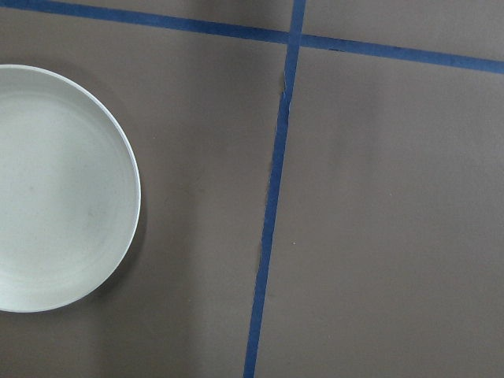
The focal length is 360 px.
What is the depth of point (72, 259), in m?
0.322
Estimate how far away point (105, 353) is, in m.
0.338
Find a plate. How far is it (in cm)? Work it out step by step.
Position in the image: (55, 189)
Endpoints: (70, 80), (70, 303)
Apparent size = 303 - 80 = 223 px
Physical size ≈ 18.8 cm
Depth = focal length * physical size / apparent size = 360 * 18.8 / 223 = 30.3 cm
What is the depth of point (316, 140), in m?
0.320
